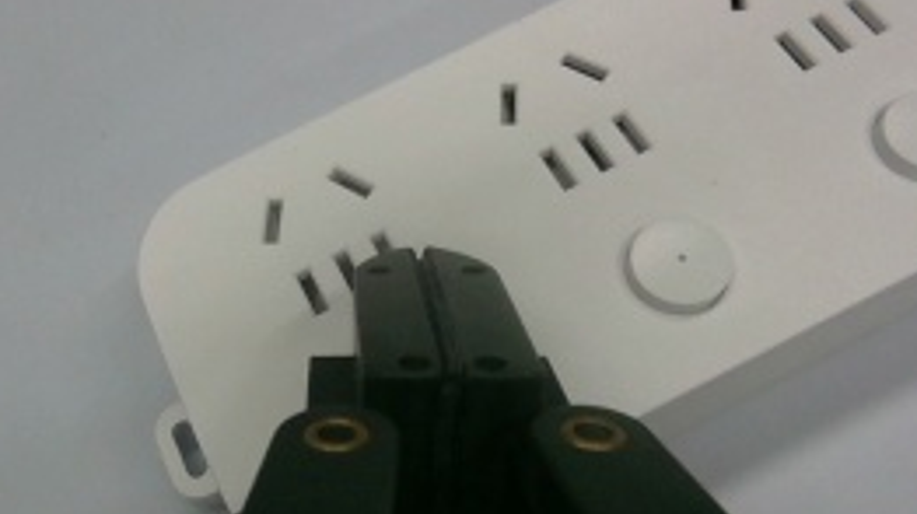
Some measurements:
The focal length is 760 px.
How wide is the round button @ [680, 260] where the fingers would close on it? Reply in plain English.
It measures about 1.4 centimetres.
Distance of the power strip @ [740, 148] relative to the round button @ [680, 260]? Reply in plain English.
Close to 2.2 centimetres.
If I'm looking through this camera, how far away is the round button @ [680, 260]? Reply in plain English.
10.8 centimetres from the camera.
